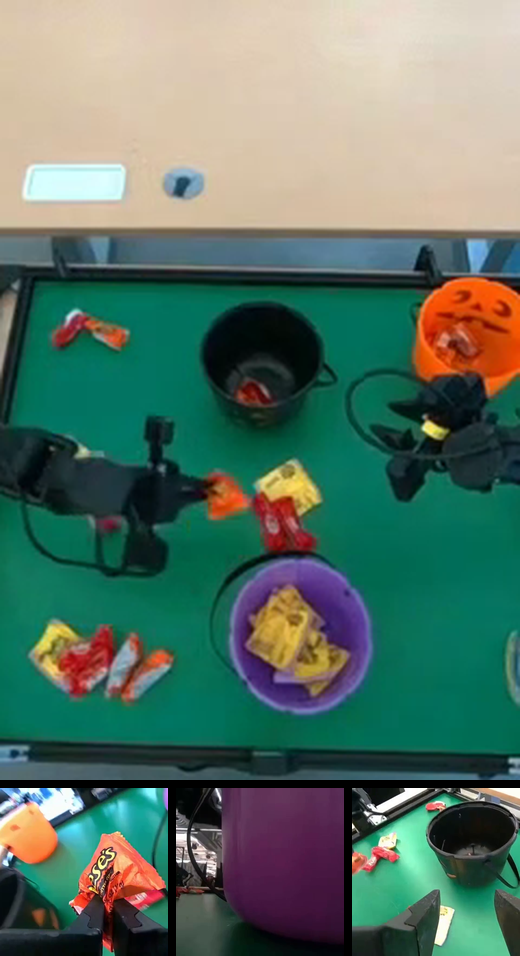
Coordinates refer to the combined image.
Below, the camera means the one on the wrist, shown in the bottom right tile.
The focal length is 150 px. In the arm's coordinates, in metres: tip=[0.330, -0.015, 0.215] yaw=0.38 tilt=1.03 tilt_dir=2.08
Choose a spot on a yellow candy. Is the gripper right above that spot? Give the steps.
Yellow candy: at (443, 921)
Spot straight below the gripper: (483, 951)
Offset right in the picture ~ -0.076 m
Offset up in the picture ~ 0.057 m
Picture right, in the arm's axes = (cos(yaw), sin(yaw)) = (cos(0.38), sin(0.38)) = (0.929, 0.371)
Picture up, in the arm's axes = (-sin(yaw), cos(yaw)) = (-0.371, 0.929)
Move = offset right * picture right + offset up * picture up = -0.076 * (0.929, 0.371) + 0.057 * (-0.371, 0.929) = (-0.092, 0.025) m
Goal = tip + move = (0.330, -0.015) + (-0.092, 0.025) = (0.238, 0.010) m
Distance to move = sqrt((-0.092)**2 + 0.025**2) = 0.095 m
Lined up (within 0.02 m)? 0.095 >= 0.02, so no
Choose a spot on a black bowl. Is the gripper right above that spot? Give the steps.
Black bowl: at (472, 841)
Spot straight below the gripper: (483, 951)
Offset right in the picture ~ 0.002 m
Offset up in the picture ~ 0.266 m
Picture right, in the arm's axes = (cos(yaw), sin(yaw)) = (cos(0.38), sin(0.38)) = (0.929, 0.371)
Picture up, in the arm's axes = (-sin(yaw), cos(yaw)) = (-0.371, 0.929)
Move = offset right * picture right + offset up * picture up = 0.002 * (0.929, 0.371) + 0.266 * (-0.371, 0.929) = (-0.097, 0.248) m
Goal = tip + move = (0.330, -0.015) + (-0.097, 0.248) = (0.233, 0.233) m
Distance to move = sqrt((-0.097)**2 + 0.248**2) = 0.266 m
Lined up (within 0.02 m)? 0.266 >= 0.02, so no
